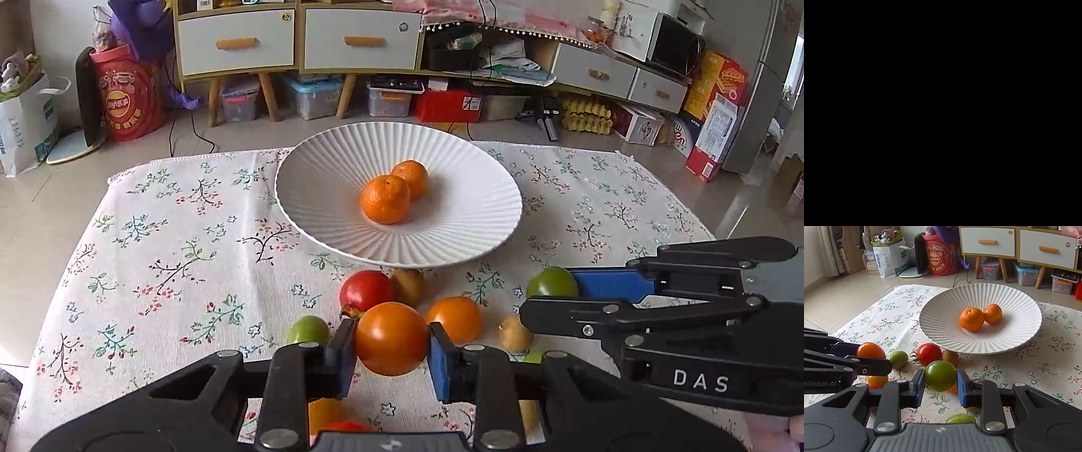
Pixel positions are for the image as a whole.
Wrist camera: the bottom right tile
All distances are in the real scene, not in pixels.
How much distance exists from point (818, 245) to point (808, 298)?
2.292ft

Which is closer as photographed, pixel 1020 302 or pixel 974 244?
pixel 1020 302

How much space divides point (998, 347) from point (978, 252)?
1.059 m

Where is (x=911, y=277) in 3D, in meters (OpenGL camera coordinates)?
(-0.269, 0.520, -1.476)

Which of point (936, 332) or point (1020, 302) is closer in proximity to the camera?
point (936, 332)

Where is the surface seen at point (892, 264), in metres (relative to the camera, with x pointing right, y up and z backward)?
(-0.451, 0.659, -1.512)

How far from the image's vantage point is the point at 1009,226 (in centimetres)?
89.9

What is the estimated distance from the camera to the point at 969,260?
1.254 metres

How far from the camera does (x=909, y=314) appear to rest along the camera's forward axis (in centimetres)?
41.0

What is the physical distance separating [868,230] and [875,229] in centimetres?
6.8

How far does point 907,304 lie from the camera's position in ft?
1.460

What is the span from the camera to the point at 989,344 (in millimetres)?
264

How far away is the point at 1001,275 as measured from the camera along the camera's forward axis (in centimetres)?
121.9

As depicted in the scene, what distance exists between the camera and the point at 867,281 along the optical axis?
5.422 feet

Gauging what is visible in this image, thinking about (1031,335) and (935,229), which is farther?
(935,229)

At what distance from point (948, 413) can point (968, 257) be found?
1.246m

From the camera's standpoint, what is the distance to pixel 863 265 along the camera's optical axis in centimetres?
201.0
